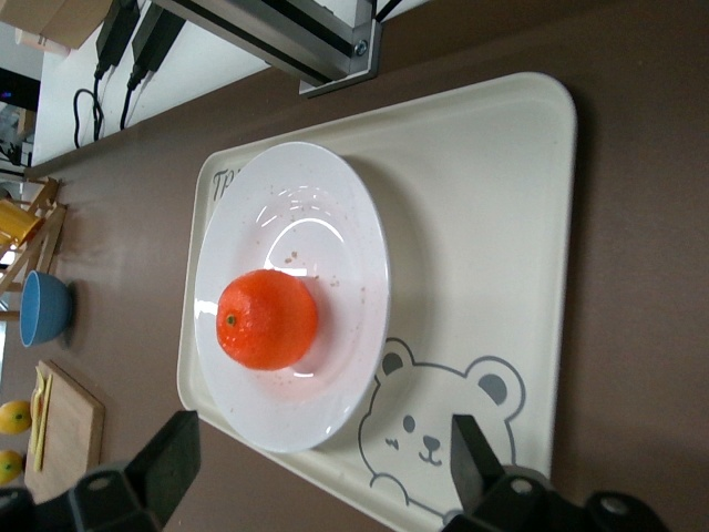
The range from the camera to the tray @ 487,222 is 24.6 cm.
Between the point at 651,395 and the plate @ 332,222, the one closer to the camera is the point at 651,395.
Subtracting the depth of the point at 501,262 from that of the point at 329,450 gives 7.4 cm.
Of the point at 609,421 and the point at 315,389, the one with the larger depth is the point at 315,389.
Measured in 3D, the distance from the plate @ 332,222 to the point at 609,421 is 20.7 cm.
